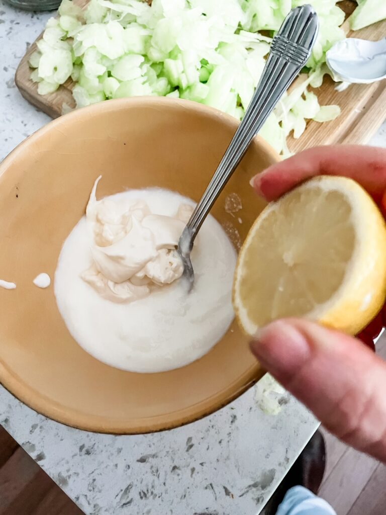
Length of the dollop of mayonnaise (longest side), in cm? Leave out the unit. 6.0
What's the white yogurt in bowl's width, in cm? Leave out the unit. 9.0
